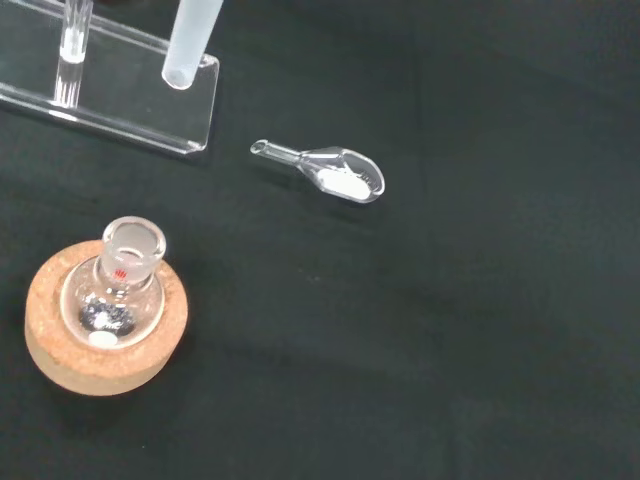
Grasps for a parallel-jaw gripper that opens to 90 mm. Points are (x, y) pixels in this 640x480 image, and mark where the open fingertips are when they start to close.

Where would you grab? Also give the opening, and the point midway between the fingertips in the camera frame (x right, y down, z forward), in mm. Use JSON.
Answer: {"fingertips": [[39, 258], [194, 305]], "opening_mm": 73, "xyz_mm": [-96, 20, 291]}

